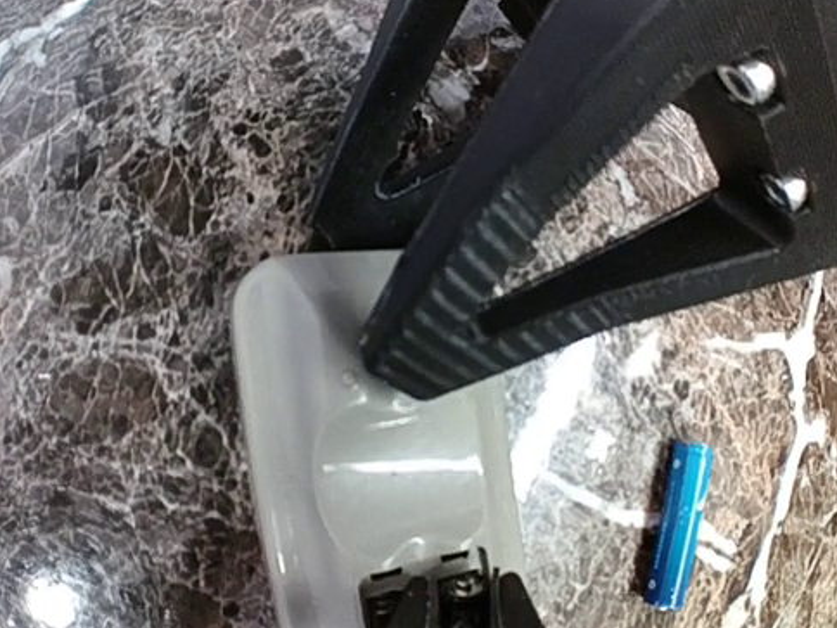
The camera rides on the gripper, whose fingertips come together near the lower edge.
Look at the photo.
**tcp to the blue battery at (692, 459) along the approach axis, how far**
Approximately 4.2 cm.

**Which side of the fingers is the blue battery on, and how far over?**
Right 5.6 cm.

